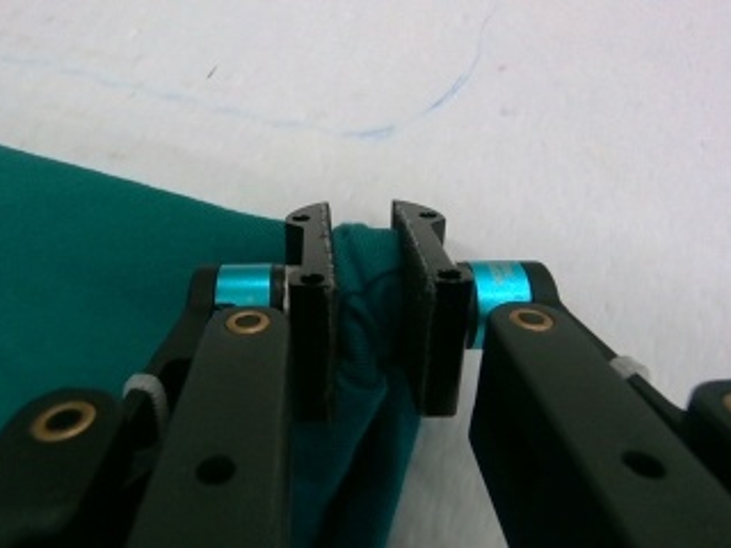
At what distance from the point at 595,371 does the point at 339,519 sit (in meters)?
0.049

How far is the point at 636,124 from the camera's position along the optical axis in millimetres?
133

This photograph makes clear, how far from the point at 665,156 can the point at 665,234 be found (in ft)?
0.074

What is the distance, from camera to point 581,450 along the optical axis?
0.054 m

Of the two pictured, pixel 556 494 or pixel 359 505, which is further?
pixel 359 505

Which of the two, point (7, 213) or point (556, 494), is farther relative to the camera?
point (7, 213)

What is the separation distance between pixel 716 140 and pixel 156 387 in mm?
140

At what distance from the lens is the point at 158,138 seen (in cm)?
14.1

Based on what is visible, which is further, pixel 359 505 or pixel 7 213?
pixel 7 213

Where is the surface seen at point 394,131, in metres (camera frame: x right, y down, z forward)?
(0.007, -0.039, 0.137)

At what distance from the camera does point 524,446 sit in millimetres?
66

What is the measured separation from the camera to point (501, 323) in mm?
75

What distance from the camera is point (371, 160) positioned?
0.436 feet

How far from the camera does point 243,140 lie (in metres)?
0.139

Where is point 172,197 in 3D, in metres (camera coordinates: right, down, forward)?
(-0.049, -0.019, 0.121)

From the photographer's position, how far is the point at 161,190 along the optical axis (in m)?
0.125

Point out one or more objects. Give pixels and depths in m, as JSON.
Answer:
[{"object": "green garment", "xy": [10, 254], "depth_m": 0.117}]
